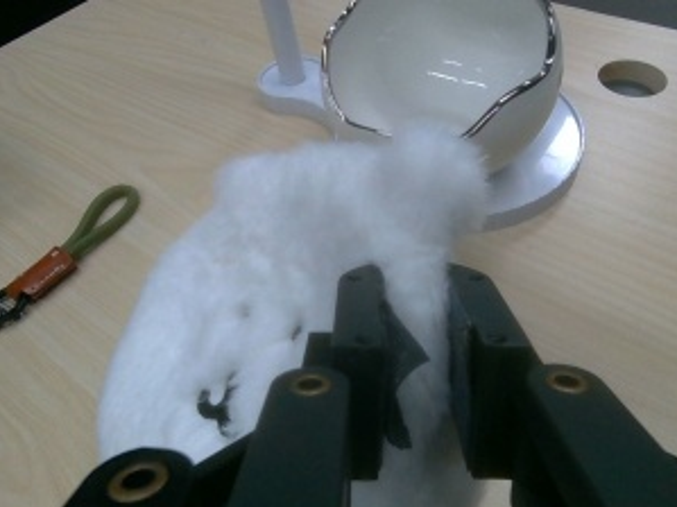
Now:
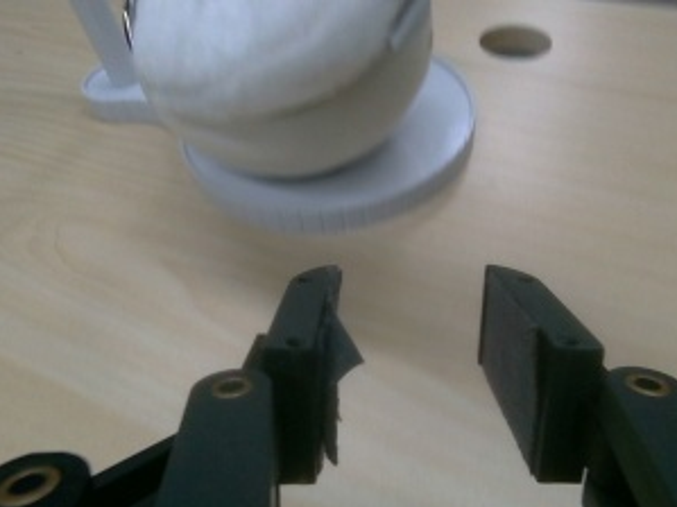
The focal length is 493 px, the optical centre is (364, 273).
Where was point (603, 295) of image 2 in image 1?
[666, 318]
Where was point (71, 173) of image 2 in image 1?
[246, 153]
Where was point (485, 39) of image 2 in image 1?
[604, 72]
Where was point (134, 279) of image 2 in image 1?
hidden
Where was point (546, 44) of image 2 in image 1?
[662, 82]
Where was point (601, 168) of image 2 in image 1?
out of view
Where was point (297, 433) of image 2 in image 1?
on the gripper
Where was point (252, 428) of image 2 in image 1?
on the gripper
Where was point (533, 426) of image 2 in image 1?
on the gripper
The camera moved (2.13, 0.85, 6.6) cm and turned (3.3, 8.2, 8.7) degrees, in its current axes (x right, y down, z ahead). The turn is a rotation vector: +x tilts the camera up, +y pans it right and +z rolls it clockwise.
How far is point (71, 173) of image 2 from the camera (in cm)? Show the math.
In image 1: (246, 153)
Lens distortion: small
Without the rotation = (246, 153) rotated by (-3.3, -8.2, -8.7) degrees = (155, 203)
Disparity in x = 155 - 71 = 84 px
Pixels from centre = 155 - 364 = -209 px
Depth = (focal length · move right - pixels from centre · move ahead) / disparity = (493 · 2.13 - (-209) · 6.6) / 84 = (1050.09 - (-1379.4)) / 84 = 2429.49 / 84 = 28.9 cm
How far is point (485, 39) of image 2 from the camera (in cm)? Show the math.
In image 1: (604, 72)
Lens distortion: small
Without the rotation = (604, 72) rotated by (-3.3, -8.2, -8.7) degrees = (490, 87)
Disparity in y = 87 - 39 = 48 px
Pixels from centre = 87 - 273 = -186 px
Depth = (focal length · move down - pixels from centre · move ahead) / disparity = (493 · 0.85 - (-186) · 6.6) / 48 = (419.05 - (-1227.6)) / 48 = 1646.65 / 48 = 34.3 cm
